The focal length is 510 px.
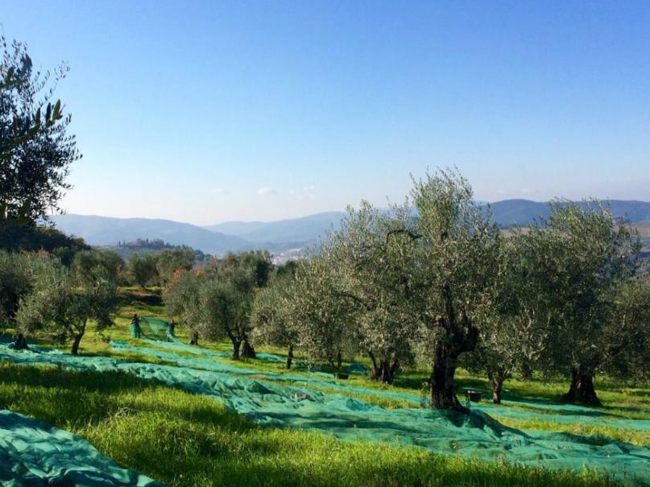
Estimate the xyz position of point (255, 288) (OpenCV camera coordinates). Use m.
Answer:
(-7.89, 5.16, 57.06)

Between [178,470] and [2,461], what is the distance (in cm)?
256

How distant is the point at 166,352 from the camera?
4065 cm

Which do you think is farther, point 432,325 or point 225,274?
point 225,274

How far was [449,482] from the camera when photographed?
7458mm

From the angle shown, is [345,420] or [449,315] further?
[449,315]

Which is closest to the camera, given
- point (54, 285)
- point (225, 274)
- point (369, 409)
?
point (369, 409)

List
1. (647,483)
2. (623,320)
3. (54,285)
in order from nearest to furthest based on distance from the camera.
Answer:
1. (647,483)
2. (54,285)
3. (623,320)

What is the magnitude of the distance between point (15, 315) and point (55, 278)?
3078 mm

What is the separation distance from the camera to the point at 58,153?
1510 centimetres

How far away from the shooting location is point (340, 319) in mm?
21431

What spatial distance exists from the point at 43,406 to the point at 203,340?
4950 cm

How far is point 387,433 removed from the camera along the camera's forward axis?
10.7 m

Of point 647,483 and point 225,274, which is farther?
point 225,274

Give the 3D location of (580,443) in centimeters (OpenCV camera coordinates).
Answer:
(577, 459, 1192)

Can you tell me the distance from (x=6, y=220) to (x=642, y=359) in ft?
134

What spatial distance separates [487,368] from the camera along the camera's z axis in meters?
20.6

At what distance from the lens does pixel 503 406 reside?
27338 mm

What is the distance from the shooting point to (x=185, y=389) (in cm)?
1407

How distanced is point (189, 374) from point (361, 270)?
762 cm

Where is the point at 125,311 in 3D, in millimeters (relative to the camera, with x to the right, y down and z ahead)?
(-29725, 10108, 73588)

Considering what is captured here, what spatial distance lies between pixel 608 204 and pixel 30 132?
29.3 meters

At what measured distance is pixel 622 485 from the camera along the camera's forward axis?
8185mm
